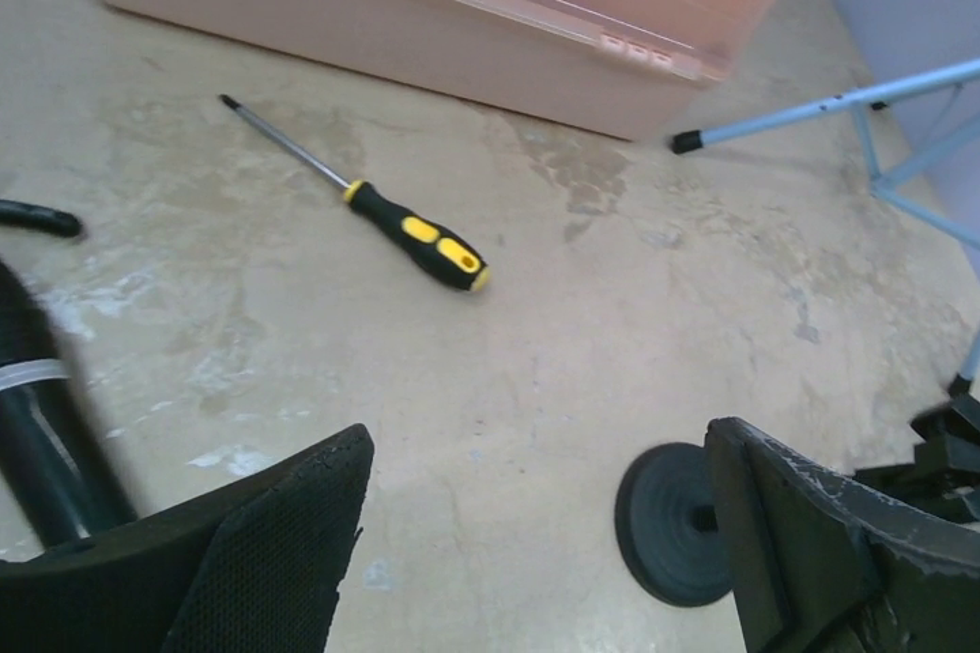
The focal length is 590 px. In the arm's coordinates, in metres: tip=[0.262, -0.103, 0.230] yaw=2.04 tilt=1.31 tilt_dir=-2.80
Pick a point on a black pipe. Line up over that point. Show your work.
Black pipe: pixel (45, 449)
Going straight down, the gripper lands at: (388, 528)
Offset right in the image ≈ -0.152 m
Offset up in the image ≈ 0.019 m
Image right, in the arm's axes = (cos(yaw), sin(yaw)) = (cos(2.04), sin(2.04)) = (-0.452, 0.892)
Image up, in the arm's axes = (-sin(yaw), cos(yaw)) = (-0.892, -0.452)
Move = offset right · image right + offset up · image up = -0.152 · (-0.452, 0.892) + 0.019 · (-0.892, -0.452) = (0.052, -0.144) m
Target = tip + move = (0.262, -0.103) + (0.052, -0.144) = (0.314, -0.247) m
Distance to move = √(0.052² + (-0.144)²) = 0.153 m
Lined up before the move (within 0.02 m)? 0.153 ≥ 0.02, so no
